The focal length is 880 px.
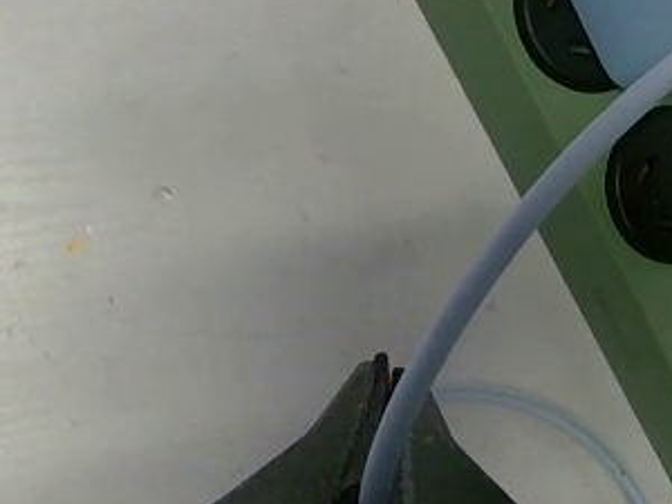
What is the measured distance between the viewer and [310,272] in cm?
20.5

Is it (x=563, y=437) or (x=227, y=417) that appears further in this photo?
(x=563, y=437)

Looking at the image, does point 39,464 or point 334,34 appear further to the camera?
point 334,34

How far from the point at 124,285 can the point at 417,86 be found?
0.08 m

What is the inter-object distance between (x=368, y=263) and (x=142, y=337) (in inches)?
2.12

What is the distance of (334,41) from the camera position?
208mm

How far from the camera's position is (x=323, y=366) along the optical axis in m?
0.20

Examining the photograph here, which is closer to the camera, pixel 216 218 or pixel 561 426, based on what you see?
pixel 216 218

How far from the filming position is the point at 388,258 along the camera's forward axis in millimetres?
210

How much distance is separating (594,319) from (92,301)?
0.395ft

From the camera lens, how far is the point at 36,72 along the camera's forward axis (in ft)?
0.62

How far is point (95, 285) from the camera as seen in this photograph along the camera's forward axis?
192mm

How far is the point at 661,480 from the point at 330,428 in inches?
5.96

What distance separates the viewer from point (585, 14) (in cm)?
18.5

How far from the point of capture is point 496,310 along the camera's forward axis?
8.56 inches

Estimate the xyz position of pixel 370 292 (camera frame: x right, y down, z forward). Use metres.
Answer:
(0.009, 0.010, 0.209)

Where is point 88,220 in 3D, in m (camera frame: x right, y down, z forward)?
(-0.052, -0.006, 0.192)

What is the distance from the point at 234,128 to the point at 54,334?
0.06 m

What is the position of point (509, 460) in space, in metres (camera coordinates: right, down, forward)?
(0.044, 0.053, 0.217)

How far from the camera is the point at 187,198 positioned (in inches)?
7.79

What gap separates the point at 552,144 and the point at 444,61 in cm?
3.7
